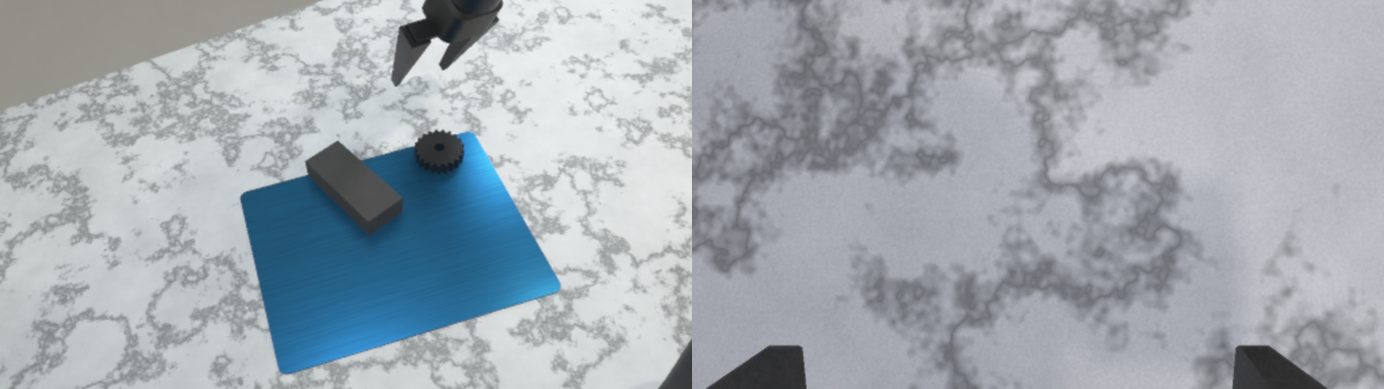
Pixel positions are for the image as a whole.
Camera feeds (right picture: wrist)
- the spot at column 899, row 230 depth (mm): 154
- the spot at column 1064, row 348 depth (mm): 146
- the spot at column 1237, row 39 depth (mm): 149
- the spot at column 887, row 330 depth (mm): 152
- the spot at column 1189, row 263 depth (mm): 145
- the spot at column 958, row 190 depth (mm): 154
